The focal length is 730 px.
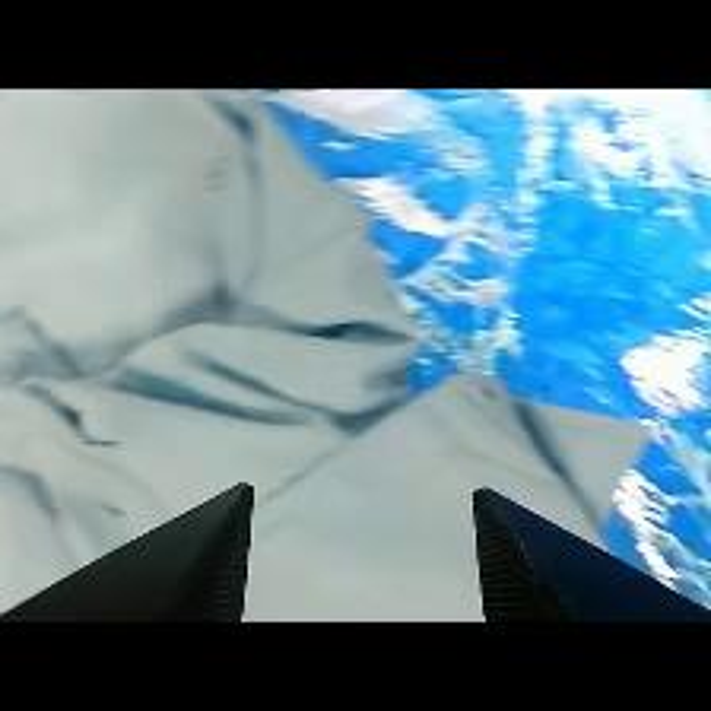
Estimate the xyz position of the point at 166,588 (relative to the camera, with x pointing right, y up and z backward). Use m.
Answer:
(-0.022, -0.030, -0.112)

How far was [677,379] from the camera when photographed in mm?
306

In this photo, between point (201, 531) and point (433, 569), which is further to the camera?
point (433, 569)

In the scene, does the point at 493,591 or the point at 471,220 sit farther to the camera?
the point at 471,220

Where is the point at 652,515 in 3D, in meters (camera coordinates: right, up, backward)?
(0.148, -0.052, -0.316)

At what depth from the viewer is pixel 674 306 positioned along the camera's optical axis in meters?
0.302

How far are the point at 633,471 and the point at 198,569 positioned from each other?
248mm

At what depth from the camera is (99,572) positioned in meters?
0.115

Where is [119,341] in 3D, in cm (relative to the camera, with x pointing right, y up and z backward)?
(-9.6, 2.7, -36.6)

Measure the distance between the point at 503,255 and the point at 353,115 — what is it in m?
0.093

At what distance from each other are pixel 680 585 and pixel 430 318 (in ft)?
0.518

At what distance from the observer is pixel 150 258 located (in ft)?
1.180

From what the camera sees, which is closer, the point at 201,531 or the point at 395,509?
the point at 201,531

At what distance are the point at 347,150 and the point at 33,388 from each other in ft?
0.636

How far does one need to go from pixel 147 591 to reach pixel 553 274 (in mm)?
258

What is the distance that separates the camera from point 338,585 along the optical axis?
0.350m

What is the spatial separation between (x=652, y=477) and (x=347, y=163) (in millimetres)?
194

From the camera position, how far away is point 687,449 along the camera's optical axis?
308 millimetres

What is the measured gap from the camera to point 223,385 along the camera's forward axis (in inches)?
14.00

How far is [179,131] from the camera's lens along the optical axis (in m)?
0.346

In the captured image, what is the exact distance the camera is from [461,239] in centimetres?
32.4
